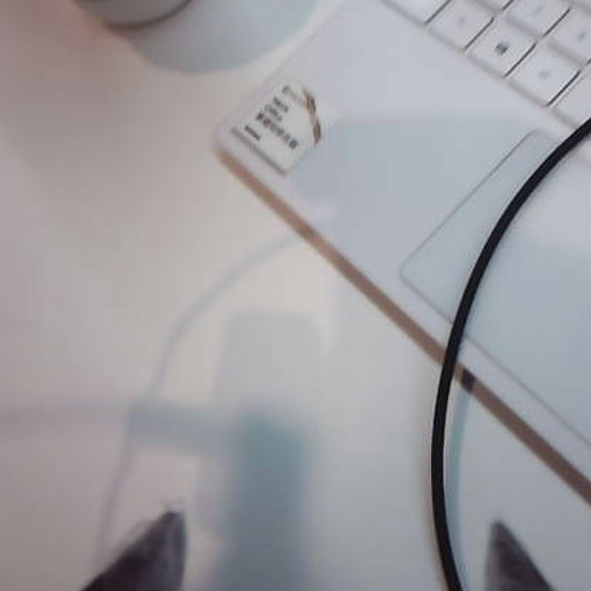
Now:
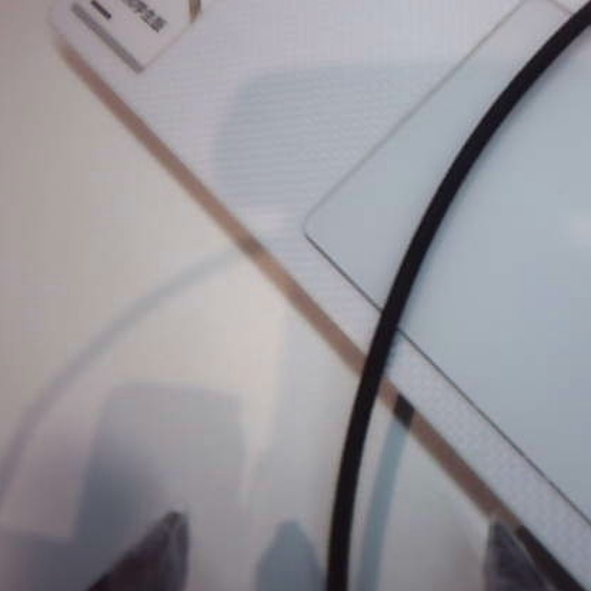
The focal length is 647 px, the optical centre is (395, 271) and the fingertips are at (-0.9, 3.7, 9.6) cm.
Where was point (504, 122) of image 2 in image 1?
[521, 209]
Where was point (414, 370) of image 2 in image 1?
[475, 357]
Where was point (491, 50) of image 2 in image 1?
[509, 165]
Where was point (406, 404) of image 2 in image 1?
[469, 376]
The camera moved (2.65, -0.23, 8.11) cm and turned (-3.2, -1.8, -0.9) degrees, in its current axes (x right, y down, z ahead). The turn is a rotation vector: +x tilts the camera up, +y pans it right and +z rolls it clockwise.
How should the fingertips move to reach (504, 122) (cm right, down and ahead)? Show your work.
Match in image 1: (521, 209)
Lens distortion: small
With the camera's turn undone = (521, 209) rotated by (3.2, 1.8, 0.9) degrees = (544, 174)
Disparity in y = 174 - 122 = 52 px
Pixels from centre = 174 - 271 = -97 px
Depth = (focal length * move down - pixels from centre * move ahead) / disparity = (647 * (-0.23) - (-97) * 8.11) / 52 = (-148.81 - (-786.67)) / 52 = 637.86 / 52 = 12.3 cm
Right of the camera = (x - centre x) * depth / focal length = (504 - 395) * 12.3 / 647 = 2.1 cm
Down from the camera = (y - centre y) * depth / focal length = (122 - 271) * 12.3 / 647 = -2.8 cm
Offset = (right, down, depth) - fingertips = (2.1, -2.8, 12.3) - (-0.9, 3.7, 9.6) = (3.0, -6.5, 2.7) cm
Between the fingers? no
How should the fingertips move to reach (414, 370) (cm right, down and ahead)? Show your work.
Match in image 1: (475, 357)
Lens distortion: small
With the camera's turn undone = (475, 357) rotated by (3.2, 1.8, 0.9) degrees = (494, 322)
Disparity in x = 494 - 414 = 80 px
Pixels from centre = 494 - 395 = 99 px
Depth = (focal length * move right - pixels from centre * move ahead) / disparity = (647 * 2.65 - 99 * 8.11) / 80 = (1714.55 - 802.89) / 80 = 911.66 / 80 = 11.4 cm
Right of the camera = (x - centre x) * depth / focal length = (414 - 395) * 11.4 / 647 = 0.3 cm
Down from the camera = (y - centre y) * depth / focal length = (370 - 271) * 11.4 / 647 = 1.7 cm
Offset = (right, down, depth) - fingertips = (0.3, 1.7, 11.4) - (-0.9, 3.7, 9.6) = (1.2, -2.0, 1.8) cm
Between the fingers? no
